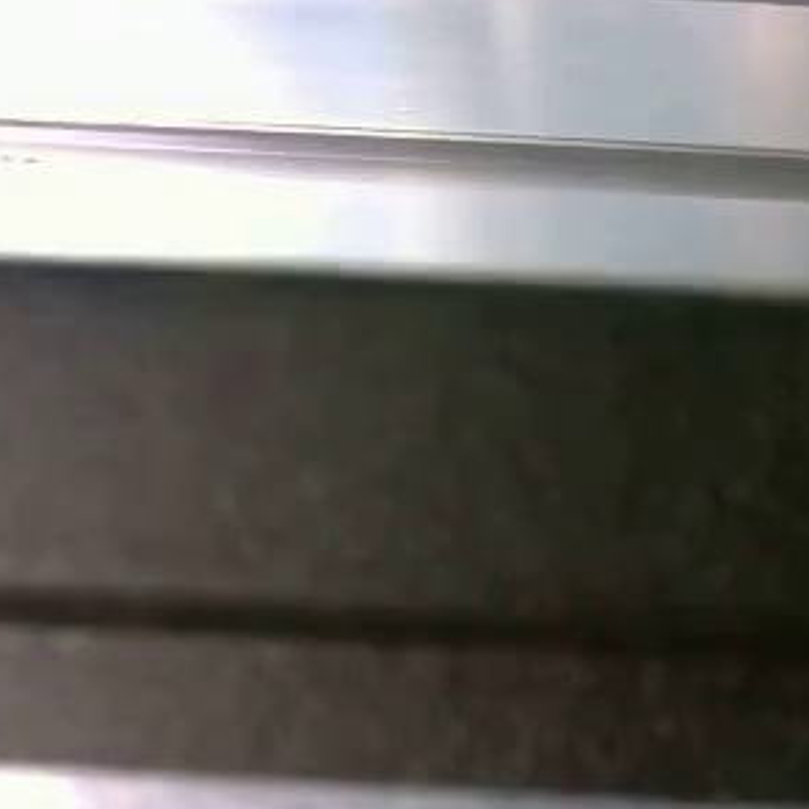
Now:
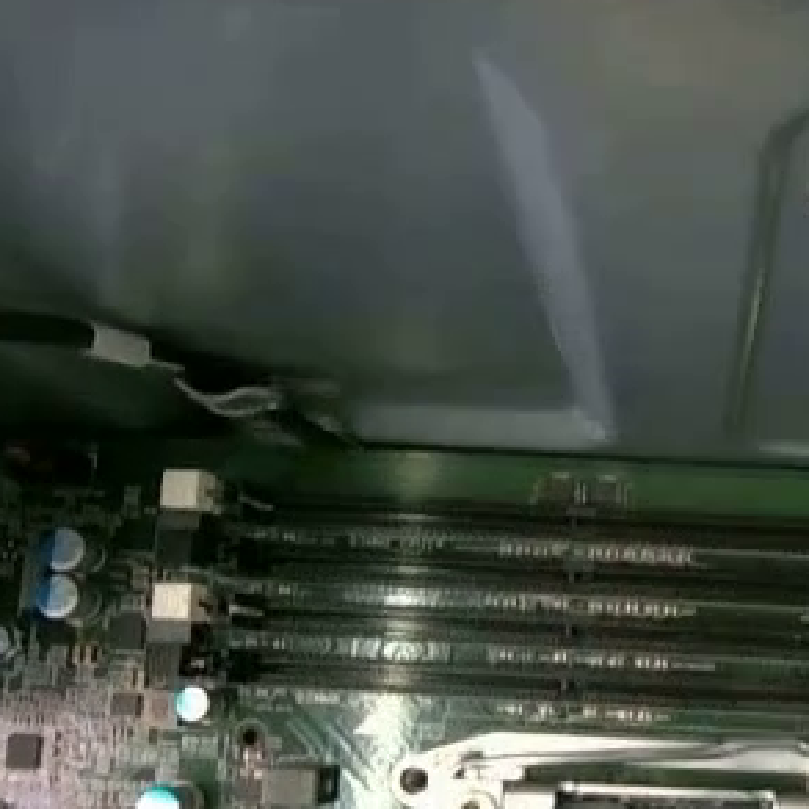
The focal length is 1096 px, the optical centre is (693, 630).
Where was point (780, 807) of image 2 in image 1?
out of view
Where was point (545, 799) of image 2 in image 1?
out of view
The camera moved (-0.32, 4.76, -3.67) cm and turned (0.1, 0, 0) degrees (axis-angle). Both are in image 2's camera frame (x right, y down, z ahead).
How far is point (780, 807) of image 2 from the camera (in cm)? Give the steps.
Match in image 1: out of view, so can't triangulate
Depth by eye ≈ 19.8 cm
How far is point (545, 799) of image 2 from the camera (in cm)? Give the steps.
Match in image 1: out of view, so can't triangulate
Depth by eye ≈ 19.8 cm
